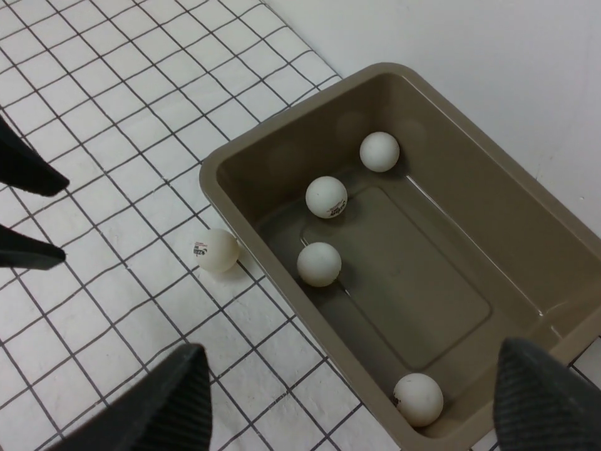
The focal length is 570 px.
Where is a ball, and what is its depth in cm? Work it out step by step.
Location: (319, 264)
Endpoints: (308, 284), (328, 244)
Apparent size = sqrt((328 - 308)^2 + (284 - 244)^2) = 45 px
Actual size: about 4.1 cm
Distance from the camera = focal length * actual size / apparent size = 570 * 4.1 / 45 = 51.9 cm
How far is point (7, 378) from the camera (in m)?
0.468
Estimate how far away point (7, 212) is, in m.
0.549
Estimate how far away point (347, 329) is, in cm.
50.5
